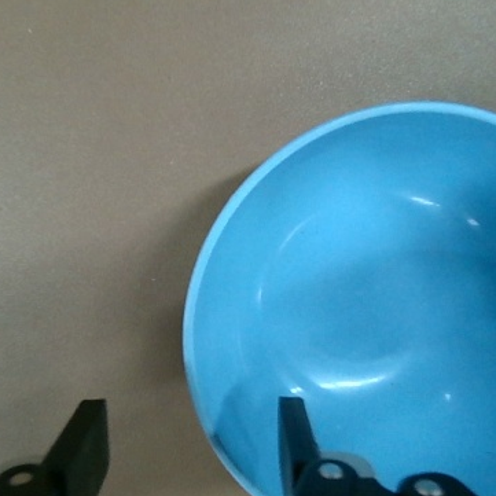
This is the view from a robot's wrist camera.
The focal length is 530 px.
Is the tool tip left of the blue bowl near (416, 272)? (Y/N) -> Y
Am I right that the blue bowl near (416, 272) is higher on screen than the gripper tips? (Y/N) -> Y.
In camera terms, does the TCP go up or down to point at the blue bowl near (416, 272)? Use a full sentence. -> In the camera picture, the vertical way to aim at the blue bowl near (416, 272) is up.
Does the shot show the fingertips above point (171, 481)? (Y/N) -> Y.
